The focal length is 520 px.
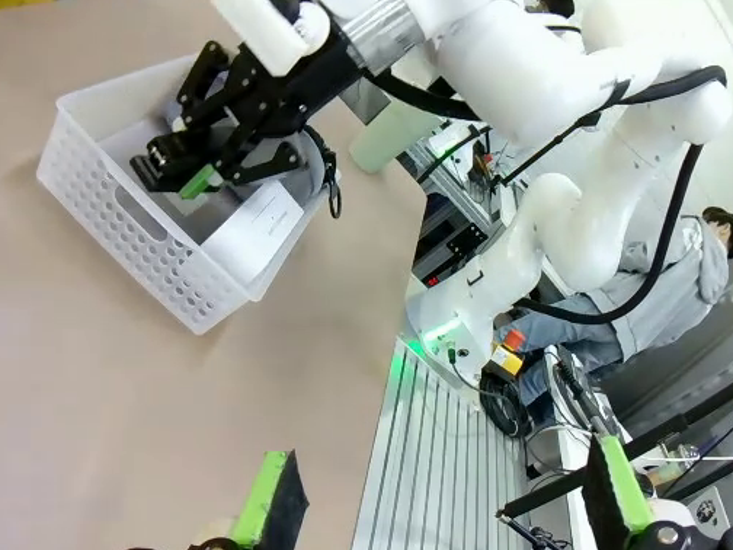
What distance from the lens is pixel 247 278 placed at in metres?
0.38

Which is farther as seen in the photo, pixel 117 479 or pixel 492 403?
pixel 492 403

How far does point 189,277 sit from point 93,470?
0.16 metres

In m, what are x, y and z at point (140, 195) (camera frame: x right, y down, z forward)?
(-0.160, -0.057, 0.346)

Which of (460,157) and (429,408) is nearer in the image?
(429,408)

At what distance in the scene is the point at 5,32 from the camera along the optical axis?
16.34 inches

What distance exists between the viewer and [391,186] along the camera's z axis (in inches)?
38.54

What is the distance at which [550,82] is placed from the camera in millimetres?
345

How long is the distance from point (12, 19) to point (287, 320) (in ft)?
1.51

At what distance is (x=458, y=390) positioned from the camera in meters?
1.01

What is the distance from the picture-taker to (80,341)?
326 mm

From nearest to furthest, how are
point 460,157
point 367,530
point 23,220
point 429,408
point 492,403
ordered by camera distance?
point 23,220 → point 367,530 → point 429,408 → point 492,403 → point 460,157

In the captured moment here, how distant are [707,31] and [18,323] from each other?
9.622ft

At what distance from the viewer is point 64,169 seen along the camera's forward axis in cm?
35.4

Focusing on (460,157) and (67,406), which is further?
(460,157)

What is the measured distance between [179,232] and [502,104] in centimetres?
25.0

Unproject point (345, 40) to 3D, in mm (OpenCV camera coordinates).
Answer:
(-16, -157, 328)

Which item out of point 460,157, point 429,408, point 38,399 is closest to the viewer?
point 38,399

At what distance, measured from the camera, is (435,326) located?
95.8 centimetres

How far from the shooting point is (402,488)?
71.0cm

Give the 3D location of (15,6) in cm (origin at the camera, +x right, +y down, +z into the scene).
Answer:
(-40.4, -31.0, 44.8)

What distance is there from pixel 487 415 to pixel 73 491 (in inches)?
35.76

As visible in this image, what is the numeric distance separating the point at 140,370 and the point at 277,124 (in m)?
0.20
